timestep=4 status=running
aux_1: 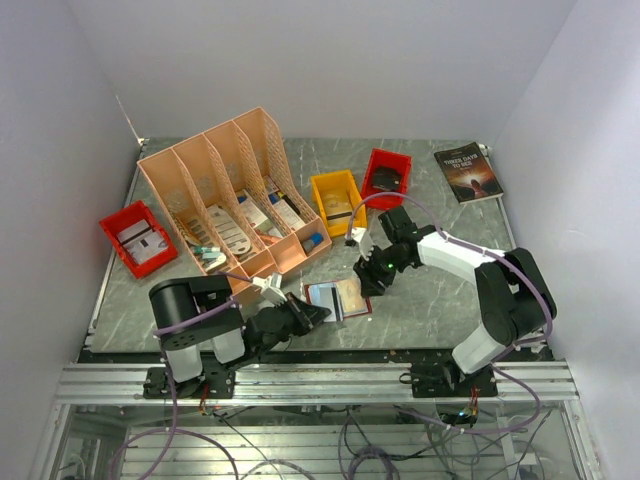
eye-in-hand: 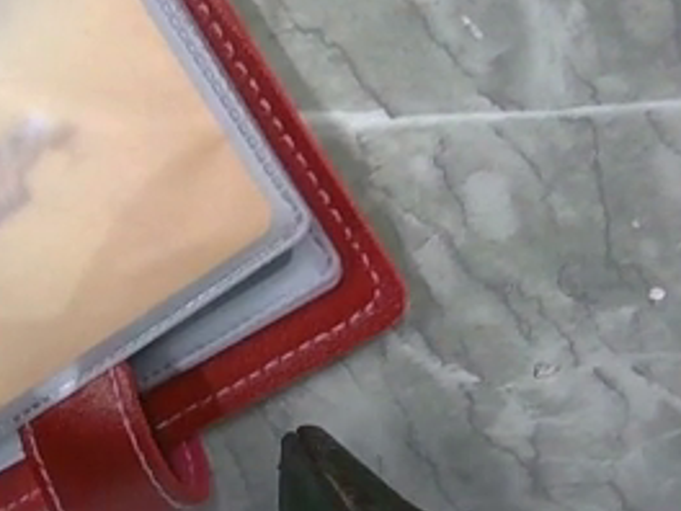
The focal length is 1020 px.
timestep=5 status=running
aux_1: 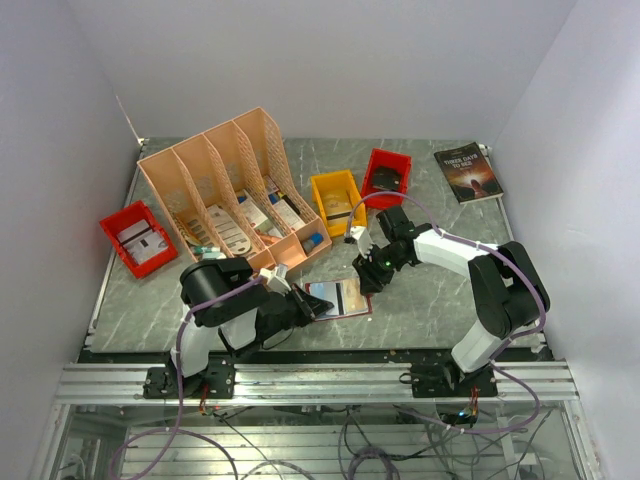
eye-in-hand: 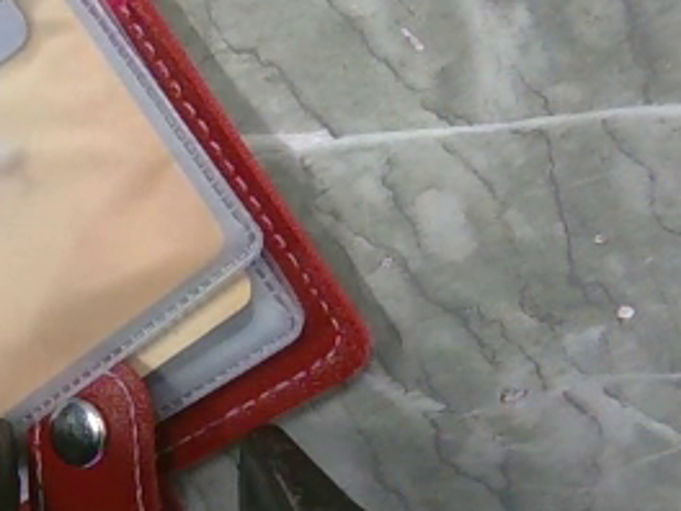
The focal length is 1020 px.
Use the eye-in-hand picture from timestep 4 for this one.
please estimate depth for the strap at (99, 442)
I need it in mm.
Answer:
142 millimeters
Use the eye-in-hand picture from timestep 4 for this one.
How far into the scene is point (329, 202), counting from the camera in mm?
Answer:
144 millimeters
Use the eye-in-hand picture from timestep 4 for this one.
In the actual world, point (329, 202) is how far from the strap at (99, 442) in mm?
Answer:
47 millimeters
